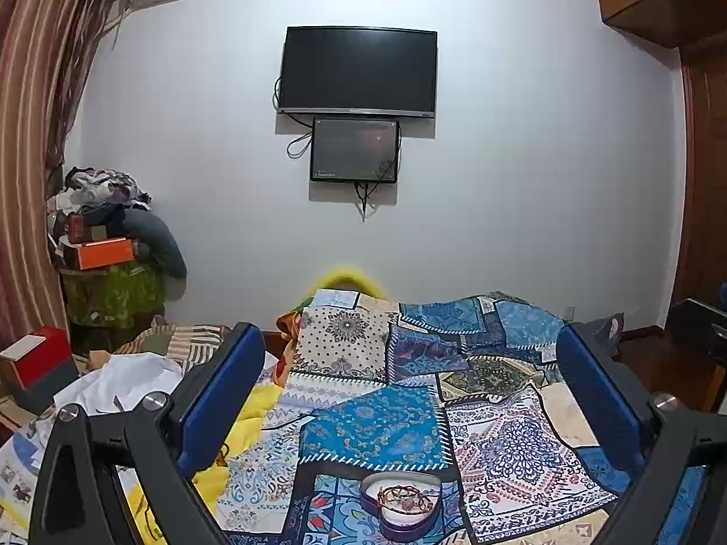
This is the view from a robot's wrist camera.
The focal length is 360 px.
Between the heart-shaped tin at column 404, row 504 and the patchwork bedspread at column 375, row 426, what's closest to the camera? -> The heart-shaped tin
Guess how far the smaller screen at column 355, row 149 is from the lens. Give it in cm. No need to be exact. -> 156 centimeters
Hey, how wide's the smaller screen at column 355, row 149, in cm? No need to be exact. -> 39 centimeters
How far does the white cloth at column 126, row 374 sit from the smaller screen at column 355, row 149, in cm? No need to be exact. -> 127 centimeters
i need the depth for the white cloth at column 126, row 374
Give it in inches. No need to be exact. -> 25 inches
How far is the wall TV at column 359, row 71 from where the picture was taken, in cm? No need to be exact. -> 152 centimeters
